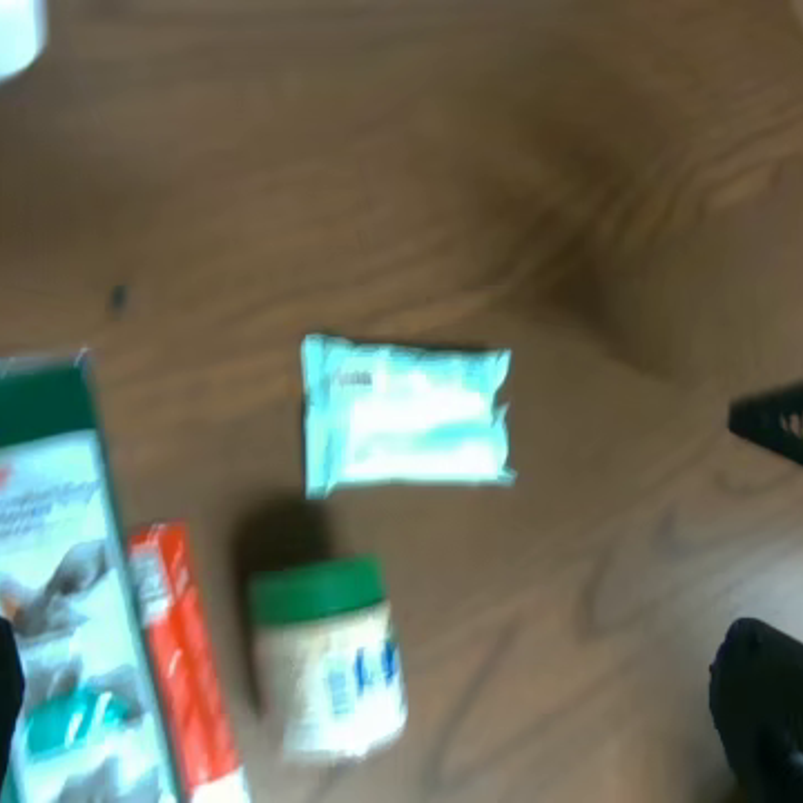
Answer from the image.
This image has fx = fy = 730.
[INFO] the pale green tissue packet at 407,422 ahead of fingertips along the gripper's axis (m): 0.294
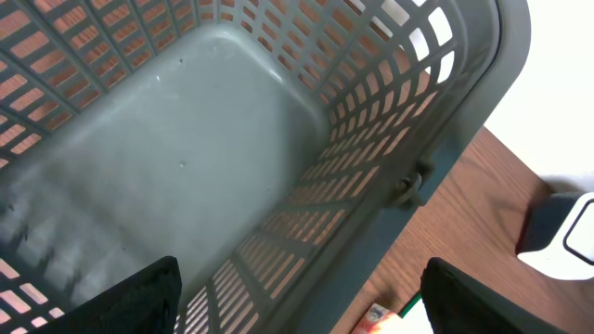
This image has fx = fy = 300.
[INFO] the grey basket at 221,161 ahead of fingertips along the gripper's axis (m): 0.266
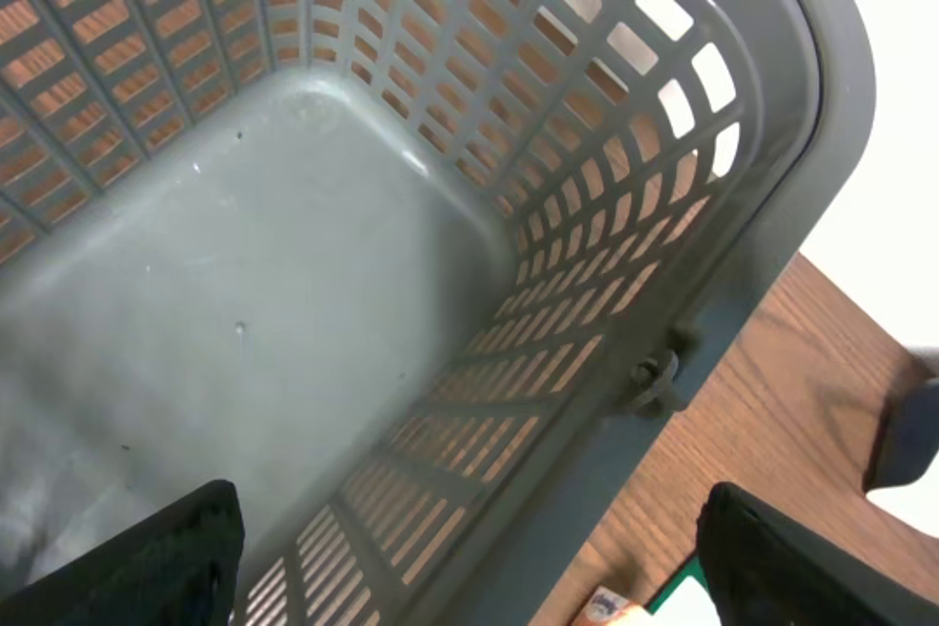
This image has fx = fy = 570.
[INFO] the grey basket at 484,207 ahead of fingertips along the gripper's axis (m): 0.338
